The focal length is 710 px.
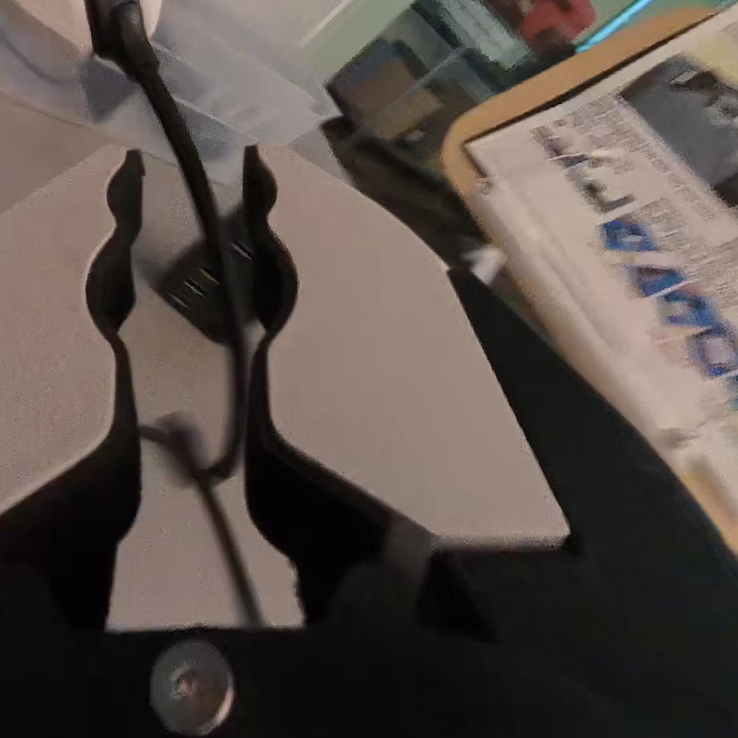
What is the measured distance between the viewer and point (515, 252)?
512 mm

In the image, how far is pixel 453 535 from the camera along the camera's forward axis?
0.073 metres

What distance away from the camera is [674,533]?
0.077 metres

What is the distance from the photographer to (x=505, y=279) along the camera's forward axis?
56.33 inches

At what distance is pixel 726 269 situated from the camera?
1.634ft

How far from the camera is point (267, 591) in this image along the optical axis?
1.086 ft
